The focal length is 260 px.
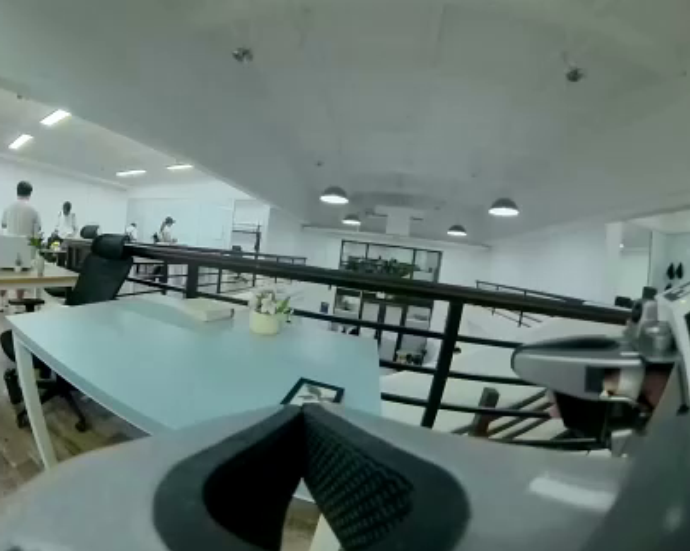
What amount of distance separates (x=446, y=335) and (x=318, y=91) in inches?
138.26

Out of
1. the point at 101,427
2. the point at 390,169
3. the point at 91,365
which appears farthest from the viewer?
the point at 390,169

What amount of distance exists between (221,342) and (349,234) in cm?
685.3

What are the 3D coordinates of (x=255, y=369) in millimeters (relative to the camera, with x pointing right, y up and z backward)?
(-227, -245, -614)

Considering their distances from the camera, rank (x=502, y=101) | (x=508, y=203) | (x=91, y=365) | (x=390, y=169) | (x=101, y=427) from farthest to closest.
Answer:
(x=390, y=169) > (x=508, y=203) > (x=502, y=101) > (x=101, y=427) > (x=91, y=365)

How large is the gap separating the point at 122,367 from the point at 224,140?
3647mm

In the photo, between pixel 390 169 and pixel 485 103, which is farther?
pixel 390 169

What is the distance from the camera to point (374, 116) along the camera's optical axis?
3.757 m

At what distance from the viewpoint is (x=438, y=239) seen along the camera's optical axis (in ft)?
23.390

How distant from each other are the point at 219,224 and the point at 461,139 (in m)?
4.924

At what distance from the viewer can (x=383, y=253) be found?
7.362m

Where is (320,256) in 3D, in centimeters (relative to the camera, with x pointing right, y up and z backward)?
(-70.9, 55.0, -744.6)

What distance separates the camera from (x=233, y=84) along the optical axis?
8.802ft

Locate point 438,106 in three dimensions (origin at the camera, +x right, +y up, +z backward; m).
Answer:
(1.428, 2.464, -3.401)

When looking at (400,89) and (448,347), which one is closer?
(448,347)

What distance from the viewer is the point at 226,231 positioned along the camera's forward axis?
4987 mm

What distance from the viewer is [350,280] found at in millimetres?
1159

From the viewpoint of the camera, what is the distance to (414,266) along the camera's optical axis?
7.251 meters

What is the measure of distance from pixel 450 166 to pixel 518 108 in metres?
1.968

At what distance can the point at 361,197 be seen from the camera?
671.7cm

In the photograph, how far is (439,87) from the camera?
303.1cm

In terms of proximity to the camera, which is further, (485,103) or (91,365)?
(485,103)

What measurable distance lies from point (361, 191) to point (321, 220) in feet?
4.803
